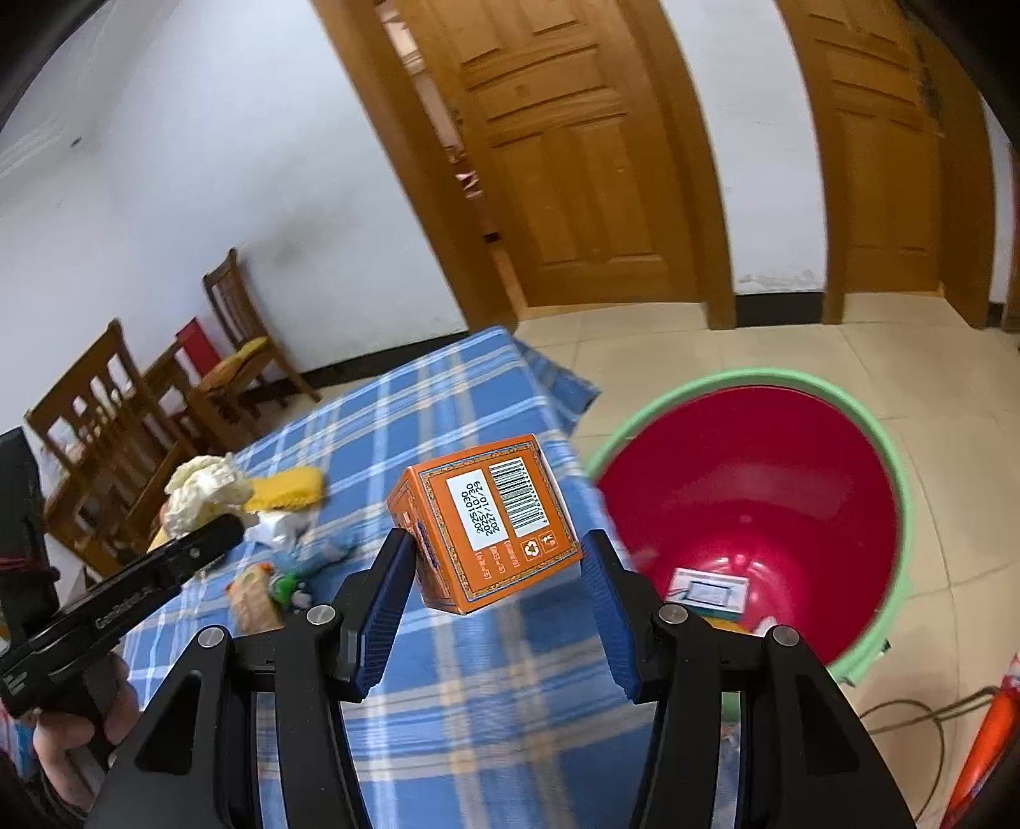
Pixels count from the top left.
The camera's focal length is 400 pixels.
Assess: is the orange carton at 486,516 too wide for a finger spread of 1.2 inches? True or false?
true
where is the blue plaid cloth at 497,715 relative to the orange carton at 486,516 in camera left/right, up/down, forward/back terms?
0.1 inches right, 4.3 inches down and 1.7 inches forward
